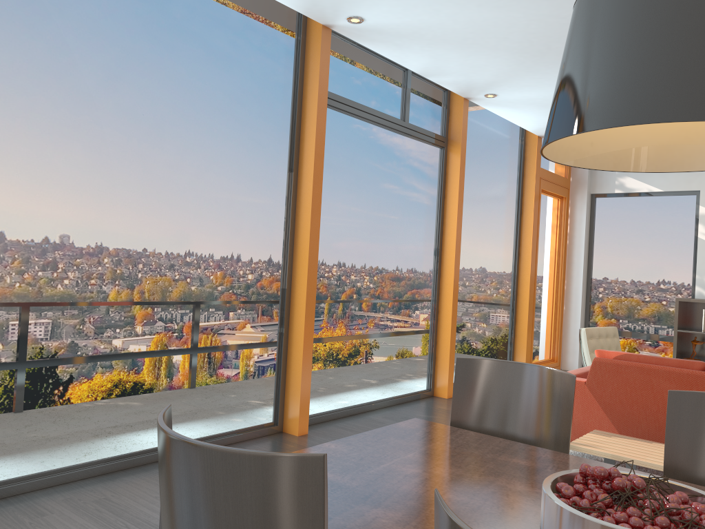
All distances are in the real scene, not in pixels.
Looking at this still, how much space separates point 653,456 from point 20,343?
3.48 m

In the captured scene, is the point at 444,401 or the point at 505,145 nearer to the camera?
the point at 444,401

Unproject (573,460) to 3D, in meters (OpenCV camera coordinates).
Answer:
(0.72, 0.66, 2.00)

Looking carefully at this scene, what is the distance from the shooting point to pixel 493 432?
7.81ft

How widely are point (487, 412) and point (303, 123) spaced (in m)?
3.02

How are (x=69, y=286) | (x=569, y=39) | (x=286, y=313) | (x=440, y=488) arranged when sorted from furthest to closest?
(x=286, y=313) → (x=69, y=286) → (x=440, y=488) → (x=569, y=39)

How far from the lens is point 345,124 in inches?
206

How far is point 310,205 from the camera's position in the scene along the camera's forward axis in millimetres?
4662

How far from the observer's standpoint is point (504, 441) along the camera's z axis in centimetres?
218

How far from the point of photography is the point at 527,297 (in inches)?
311

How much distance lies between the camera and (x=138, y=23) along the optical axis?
12.1 ft

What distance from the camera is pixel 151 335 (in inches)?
151

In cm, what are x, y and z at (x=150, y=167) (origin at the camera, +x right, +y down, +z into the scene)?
(-126, -57, 380)

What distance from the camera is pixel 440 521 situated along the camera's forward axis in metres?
0.88

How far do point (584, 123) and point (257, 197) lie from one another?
3443 millimetres

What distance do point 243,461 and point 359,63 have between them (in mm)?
4751

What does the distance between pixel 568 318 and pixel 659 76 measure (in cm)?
819

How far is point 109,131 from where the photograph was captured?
358 cm

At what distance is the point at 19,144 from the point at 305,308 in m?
2.22

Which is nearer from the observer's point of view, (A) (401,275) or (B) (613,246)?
(A) (401,275)

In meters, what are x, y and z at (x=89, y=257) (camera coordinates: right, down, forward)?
(-1.52, -0.01, 3.51)

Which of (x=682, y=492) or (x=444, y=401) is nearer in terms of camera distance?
(x=682, y=492)

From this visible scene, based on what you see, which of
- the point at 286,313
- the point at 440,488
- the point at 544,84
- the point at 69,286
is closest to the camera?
the point at 440,488
